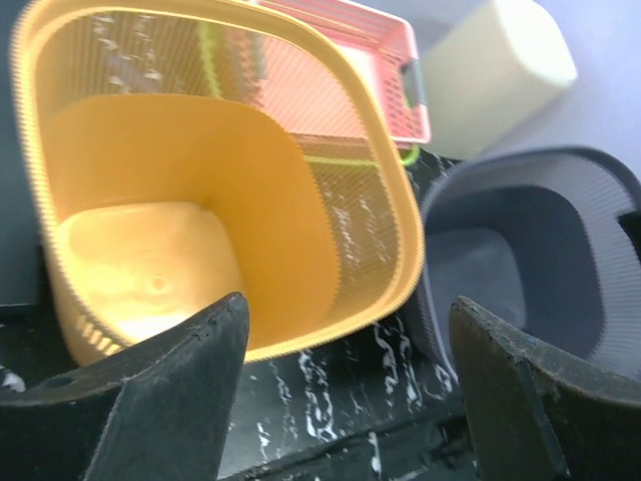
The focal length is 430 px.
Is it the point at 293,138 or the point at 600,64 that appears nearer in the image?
the point at 293,138

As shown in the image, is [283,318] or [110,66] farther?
[283,318]

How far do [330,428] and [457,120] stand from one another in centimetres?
58.7

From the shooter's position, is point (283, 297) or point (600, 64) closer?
point (283, 297)

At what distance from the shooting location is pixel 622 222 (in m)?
0.433

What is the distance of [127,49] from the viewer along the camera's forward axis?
317 mm

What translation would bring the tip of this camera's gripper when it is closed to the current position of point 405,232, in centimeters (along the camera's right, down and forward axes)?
(5.8, -2.5, 19.0)

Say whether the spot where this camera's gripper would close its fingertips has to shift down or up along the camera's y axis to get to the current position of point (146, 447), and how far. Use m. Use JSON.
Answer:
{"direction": "down", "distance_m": 0.017}

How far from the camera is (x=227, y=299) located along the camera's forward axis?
0.438ft

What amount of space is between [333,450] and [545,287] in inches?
14.60

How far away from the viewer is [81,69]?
0.306 m

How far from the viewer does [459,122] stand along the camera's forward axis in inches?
31.83

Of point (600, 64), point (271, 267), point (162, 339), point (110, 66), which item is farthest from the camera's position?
point (600, 64)

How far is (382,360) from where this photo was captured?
63.9 centimetres

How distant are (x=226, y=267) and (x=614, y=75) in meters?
0.764

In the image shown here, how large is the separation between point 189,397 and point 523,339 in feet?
0.249

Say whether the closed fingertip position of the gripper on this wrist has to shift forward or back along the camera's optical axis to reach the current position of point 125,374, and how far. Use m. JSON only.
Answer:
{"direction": "back", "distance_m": 0.072}

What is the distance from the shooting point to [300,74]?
0.379 m

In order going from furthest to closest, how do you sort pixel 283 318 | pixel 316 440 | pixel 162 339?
pixel 316 440 > pixel 283 318 > pixel 162 339

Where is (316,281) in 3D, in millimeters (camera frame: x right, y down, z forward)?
(-3, 40, 431)

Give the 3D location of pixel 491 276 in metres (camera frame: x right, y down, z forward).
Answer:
(0.263, 0.055, 0.647)

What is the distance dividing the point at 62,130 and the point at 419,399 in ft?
1.848

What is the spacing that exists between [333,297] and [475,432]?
292 mm

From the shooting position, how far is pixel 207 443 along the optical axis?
0.108m

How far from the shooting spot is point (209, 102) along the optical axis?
403mm

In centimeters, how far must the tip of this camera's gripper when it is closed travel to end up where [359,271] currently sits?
23.0

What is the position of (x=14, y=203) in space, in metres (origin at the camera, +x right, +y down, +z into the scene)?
(-0.292, -0.035, 0.434)
